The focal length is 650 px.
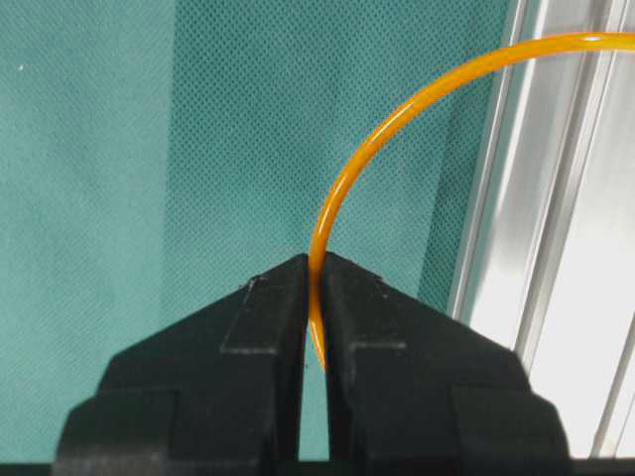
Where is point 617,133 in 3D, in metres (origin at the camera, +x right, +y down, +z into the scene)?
(0.074, -0.028, 0.156)

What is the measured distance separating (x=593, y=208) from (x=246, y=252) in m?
0.101

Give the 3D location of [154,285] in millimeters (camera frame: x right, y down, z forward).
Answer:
(-51, 12, 208)

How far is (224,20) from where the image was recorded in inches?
7.09

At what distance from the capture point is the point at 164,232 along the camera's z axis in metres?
0.202

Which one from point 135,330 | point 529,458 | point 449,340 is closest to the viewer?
point 529,458

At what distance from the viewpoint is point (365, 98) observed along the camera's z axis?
0.185 meters

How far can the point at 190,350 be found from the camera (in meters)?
0.086

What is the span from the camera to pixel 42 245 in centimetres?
20.6

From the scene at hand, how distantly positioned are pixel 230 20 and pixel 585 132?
0.099 meters

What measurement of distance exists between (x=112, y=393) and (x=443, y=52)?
0.140 meters

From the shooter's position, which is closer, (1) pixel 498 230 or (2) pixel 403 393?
(2) pixel 403 393

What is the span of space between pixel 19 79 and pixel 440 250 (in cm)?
13.5

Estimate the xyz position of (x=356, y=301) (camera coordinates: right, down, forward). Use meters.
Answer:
(0.007, 0.009, 0.110)

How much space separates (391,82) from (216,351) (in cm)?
12.0

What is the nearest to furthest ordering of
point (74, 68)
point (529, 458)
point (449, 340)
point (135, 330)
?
point (529, 458) < point (449, 340) < point (74, 68) < point (135, 330)

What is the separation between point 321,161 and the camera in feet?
0.630

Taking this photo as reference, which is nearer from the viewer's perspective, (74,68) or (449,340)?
(449,340)

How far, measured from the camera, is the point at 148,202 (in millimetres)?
199

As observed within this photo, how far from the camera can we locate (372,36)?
179 mm

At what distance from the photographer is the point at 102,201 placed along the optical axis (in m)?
0.200

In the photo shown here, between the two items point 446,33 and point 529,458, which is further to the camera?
point 446,33

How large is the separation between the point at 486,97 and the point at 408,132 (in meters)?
0.024
